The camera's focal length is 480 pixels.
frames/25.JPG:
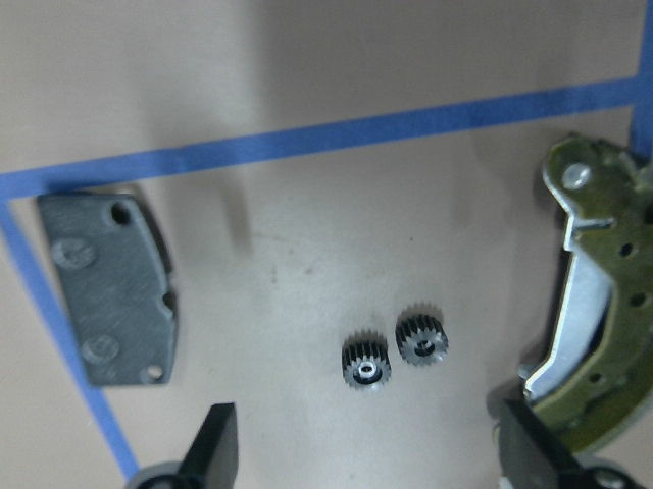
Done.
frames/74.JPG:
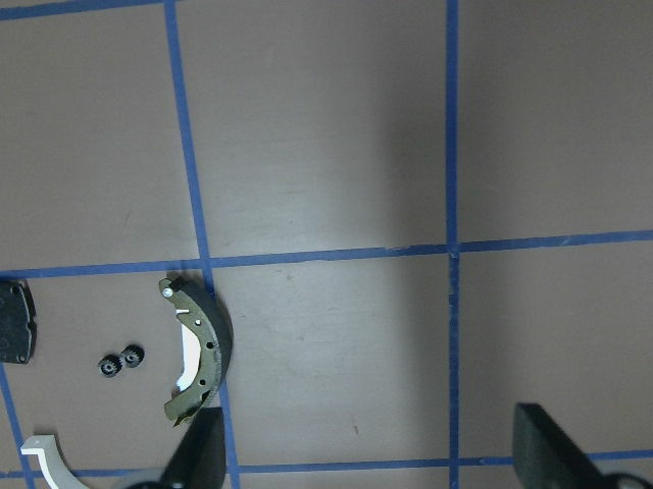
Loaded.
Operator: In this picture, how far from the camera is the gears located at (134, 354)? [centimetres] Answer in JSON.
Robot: {"value_cm": 48.5}
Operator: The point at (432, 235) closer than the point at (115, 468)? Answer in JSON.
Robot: {"value": true}
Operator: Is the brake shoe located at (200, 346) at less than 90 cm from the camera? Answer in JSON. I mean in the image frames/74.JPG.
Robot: {"value": true}
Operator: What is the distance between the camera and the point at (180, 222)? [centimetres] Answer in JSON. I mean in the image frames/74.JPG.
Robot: {"value_cm": 44.3}
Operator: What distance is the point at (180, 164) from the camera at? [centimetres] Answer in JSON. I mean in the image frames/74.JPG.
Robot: {"value_cm": 42.3}
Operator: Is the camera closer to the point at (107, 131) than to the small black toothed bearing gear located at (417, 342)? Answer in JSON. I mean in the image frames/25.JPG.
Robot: {"value": true}
